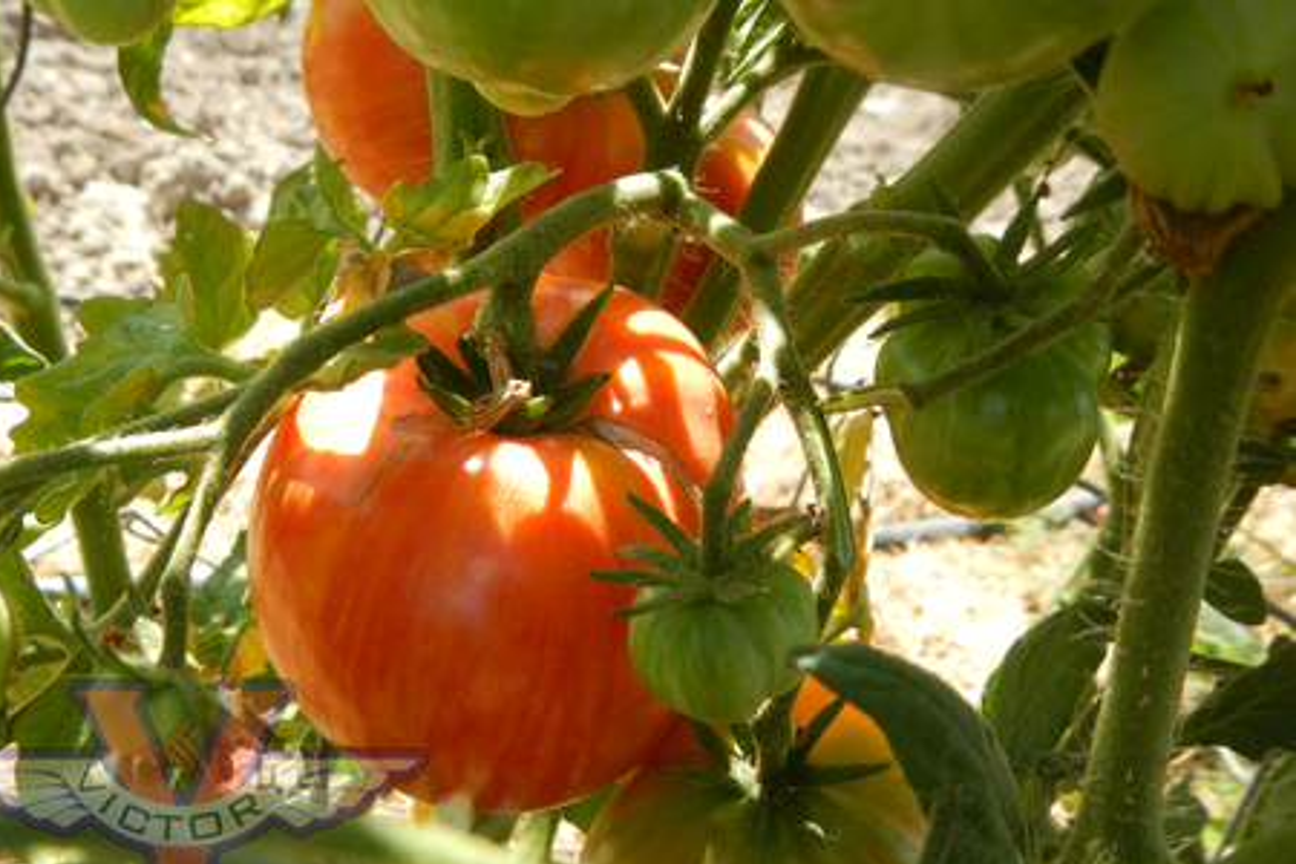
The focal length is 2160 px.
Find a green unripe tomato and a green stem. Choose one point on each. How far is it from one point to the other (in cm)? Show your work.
Green unripe tomato: at (995, 413), depth ≈ 42.2 cm
Green stem: at (1026, 335), depth ≈ 39.9 cm
Difference across the image ≈ 1.3 cm
Depth difference = 42.2 − 39.9 = 2.3 cm
Total distance = √(difference across the image² + depth difference²) = √(1.3² + 2.3²) = 2.6 cm
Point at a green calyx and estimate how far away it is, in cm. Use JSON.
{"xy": [989, 292], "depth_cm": 43.0}
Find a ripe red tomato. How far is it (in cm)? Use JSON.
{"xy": [479, 560], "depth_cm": 42.5}
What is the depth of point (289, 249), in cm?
48.4
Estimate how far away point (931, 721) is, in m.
0.35
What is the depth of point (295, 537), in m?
0.44
